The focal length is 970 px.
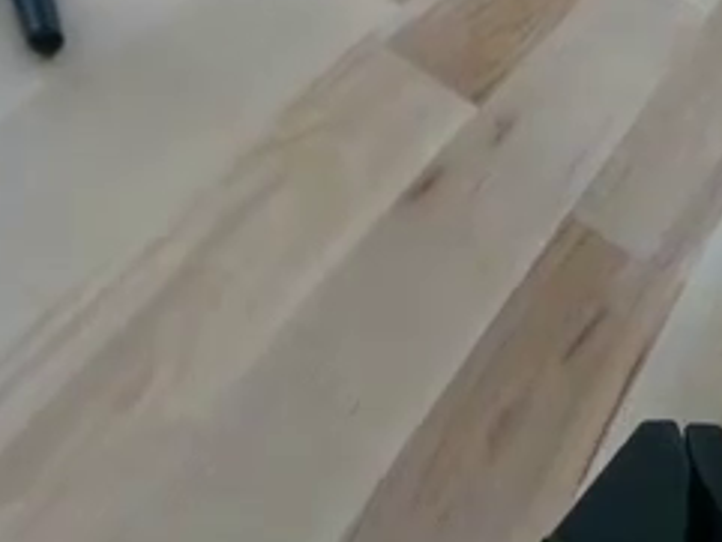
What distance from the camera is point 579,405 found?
0.263m

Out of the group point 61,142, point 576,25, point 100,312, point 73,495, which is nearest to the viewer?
point 73,495

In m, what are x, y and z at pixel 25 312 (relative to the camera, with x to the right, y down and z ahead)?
(-0.075, 0.010, 0.251)

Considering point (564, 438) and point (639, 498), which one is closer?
point (639, 498)

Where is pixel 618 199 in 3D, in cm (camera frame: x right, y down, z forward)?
(8.5, -2.4, 31.2)

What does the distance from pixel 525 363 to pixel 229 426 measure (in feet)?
0.263

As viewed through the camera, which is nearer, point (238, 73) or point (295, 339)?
point (295, 339)

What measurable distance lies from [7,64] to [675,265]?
199 mm

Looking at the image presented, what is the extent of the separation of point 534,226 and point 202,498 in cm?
12.8

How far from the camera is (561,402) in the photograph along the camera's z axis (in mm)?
262

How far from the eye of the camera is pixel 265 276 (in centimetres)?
26.9

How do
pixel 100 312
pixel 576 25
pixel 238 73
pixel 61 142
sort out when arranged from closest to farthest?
1. pixel 100 312
2. pixel 61 142
3. pixel 238 73
4. pixel 576 25

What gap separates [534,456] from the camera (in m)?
0.251

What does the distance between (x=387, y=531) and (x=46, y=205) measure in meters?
0.119

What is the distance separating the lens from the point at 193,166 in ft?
0.939

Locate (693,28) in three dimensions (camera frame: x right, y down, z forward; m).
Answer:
(0.133, -0.099, 0.377)

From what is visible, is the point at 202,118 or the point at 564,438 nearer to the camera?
the point at 564,438

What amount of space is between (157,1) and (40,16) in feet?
0.120

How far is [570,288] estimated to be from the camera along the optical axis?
0.939 ft

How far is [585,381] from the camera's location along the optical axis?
26.8 cm

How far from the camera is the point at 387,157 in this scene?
0.303 meters

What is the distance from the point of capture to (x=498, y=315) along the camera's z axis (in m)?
0.276

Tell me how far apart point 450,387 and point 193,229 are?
0.079m
